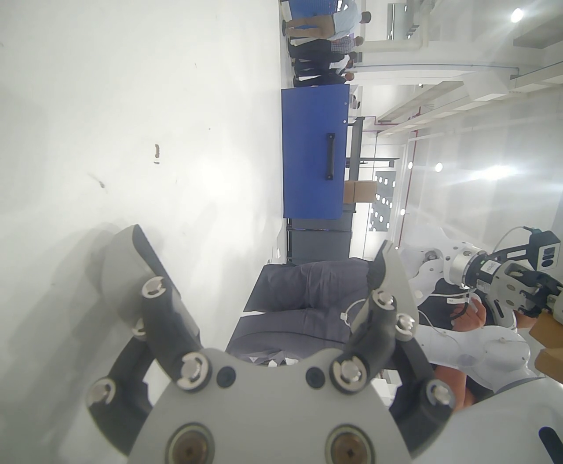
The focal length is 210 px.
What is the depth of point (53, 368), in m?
0.072
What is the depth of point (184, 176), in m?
0.154
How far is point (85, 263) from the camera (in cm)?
8.6
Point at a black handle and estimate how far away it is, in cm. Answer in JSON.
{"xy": [331, 135], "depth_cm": 61.8}
